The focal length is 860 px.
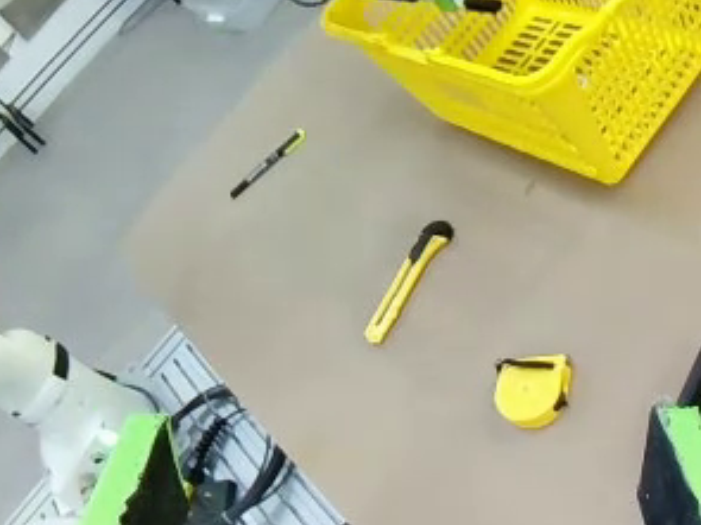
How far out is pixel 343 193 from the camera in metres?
1.01

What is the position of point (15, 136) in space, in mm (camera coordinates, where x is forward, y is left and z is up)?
(4266, 1764, 626)

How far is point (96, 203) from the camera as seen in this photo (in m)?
3.41

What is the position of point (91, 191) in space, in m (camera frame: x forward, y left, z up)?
(3.500, 1.086, 0.282)

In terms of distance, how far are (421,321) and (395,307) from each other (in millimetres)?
33

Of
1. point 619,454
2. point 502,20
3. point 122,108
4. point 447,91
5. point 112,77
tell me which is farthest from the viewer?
point 112,77

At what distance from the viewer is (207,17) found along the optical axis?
3765 mm

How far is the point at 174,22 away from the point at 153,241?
3.08m

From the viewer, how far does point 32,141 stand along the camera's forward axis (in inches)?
164.15

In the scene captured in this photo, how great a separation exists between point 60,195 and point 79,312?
0.87m

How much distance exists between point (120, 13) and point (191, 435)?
148.59 inches

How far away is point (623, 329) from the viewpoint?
693 mm

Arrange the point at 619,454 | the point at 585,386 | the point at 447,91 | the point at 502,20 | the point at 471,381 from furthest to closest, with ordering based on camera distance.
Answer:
the point at 502,20 > the point at 447,91 > the point at 471,381 > the point at 585,386 > the point at 619,454

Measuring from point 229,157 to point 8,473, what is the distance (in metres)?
1.99

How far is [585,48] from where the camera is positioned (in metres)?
0.63

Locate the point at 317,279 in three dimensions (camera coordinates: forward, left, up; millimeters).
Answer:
(961, 37, -19)

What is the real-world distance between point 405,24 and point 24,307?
2.76 meters

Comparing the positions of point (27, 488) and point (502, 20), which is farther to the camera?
point (27, 488)

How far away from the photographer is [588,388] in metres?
0.68

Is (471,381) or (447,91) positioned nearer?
(471,381)

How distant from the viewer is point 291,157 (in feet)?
3.70

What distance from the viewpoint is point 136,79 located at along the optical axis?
12.764 ft

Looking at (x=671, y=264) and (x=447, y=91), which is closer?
(x=671, y=264)
